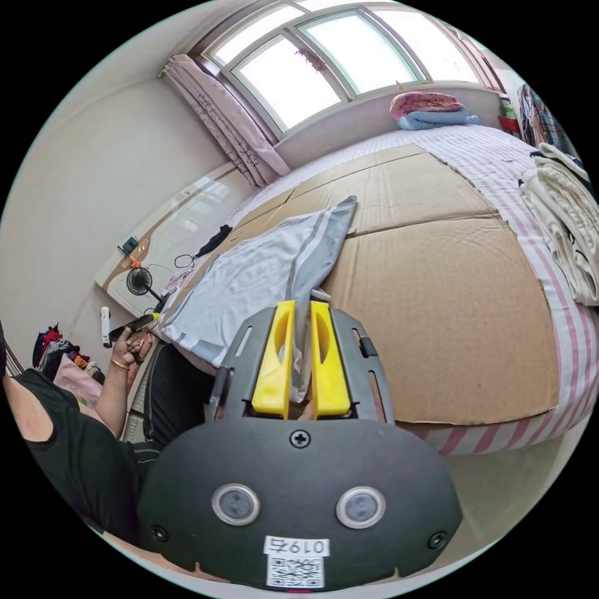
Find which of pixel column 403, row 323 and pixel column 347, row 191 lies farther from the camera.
Pixel column 347, row 191.
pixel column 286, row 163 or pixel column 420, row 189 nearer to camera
Pixel column 420, row 189.
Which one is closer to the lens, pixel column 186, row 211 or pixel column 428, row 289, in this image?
Pixel column 428, row 289.
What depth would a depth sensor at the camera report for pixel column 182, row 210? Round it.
Roughly 211 cm.
